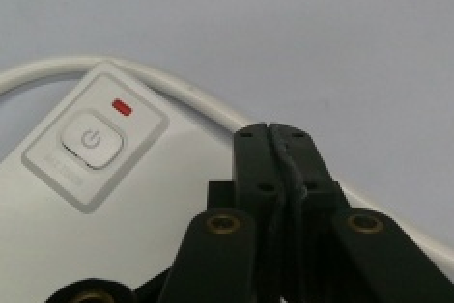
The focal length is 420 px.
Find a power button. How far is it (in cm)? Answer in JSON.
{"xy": [93, 141], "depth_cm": 12.7}
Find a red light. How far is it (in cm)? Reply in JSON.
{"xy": [118, 103], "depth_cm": 13.2}
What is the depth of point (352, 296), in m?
0.065
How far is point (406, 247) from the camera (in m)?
0.067
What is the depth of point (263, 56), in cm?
17.0
